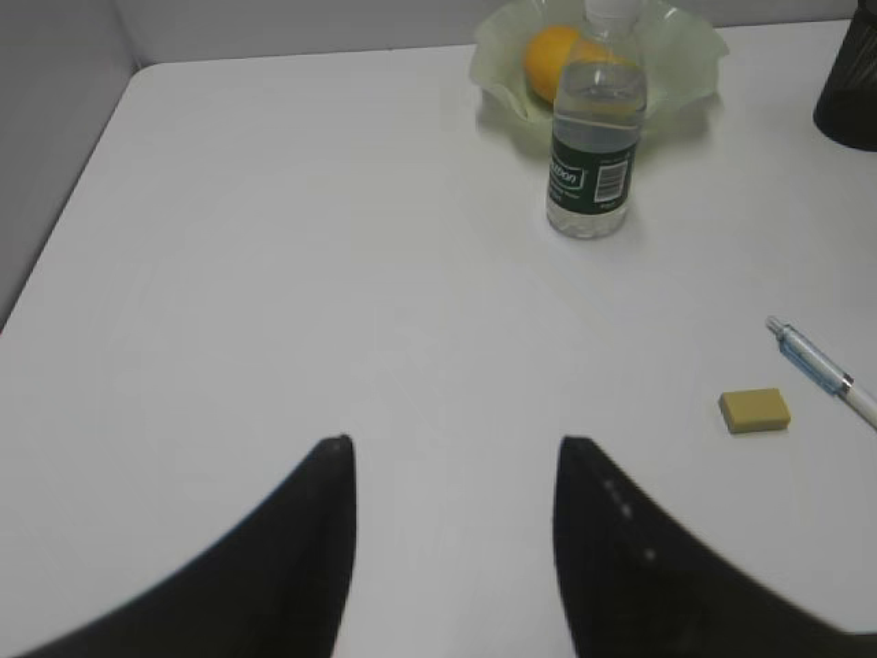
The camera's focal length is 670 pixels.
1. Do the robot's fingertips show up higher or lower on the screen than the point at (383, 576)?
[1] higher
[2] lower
1
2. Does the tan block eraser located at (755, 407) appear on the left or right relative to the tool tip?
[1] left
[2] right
2
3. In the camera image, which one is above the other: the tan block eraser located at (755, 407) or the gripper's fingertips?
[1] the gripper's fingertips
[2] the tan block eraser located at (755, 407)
2
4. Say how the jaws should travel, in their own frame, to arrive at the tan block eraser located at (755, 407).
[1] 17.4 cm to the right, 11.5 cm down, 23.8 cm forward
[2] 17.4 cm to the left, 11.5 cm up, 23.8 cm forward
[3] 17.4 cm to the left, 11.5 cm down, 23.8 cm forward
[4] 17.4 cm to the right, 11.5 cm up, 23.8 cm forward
1
